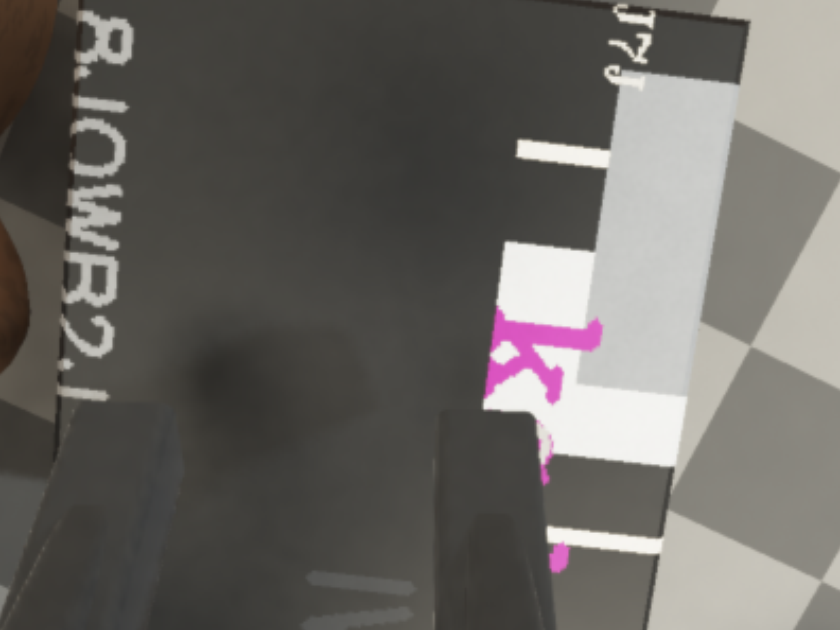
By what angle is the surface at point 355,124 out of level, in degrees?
0

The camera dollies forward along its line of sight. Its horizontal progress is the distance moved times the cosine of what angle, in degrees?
82

